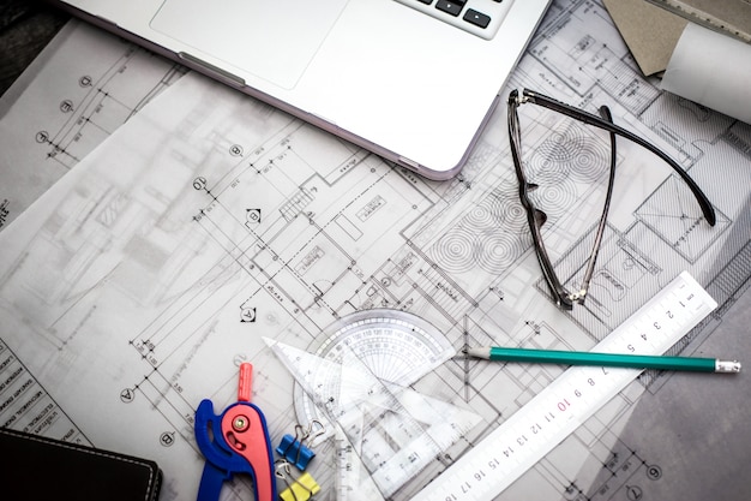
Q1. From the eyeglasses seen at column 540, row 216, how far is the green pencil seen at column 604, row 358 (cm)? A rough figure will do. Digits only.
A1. 10

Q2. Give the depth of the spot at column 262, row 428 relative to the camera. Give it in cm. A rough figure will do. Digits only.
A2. 61

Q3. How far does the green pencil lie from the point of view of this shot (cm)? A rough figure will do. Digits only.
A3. 62

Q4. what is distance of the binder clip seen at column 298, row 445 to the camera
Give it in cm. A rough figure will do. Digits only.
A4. 61

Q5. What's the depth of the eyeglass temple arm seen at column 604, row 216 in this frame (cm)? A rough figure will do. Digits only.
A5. 64

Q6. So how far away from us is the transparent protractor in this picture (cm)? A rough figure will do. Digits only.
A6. 63

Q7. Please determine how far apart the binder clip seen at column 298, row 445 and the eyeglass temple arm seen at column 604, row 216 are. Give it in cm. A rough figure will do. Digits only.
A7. 23

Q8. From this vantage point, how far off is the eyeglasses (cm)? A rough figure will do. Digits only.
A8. 65

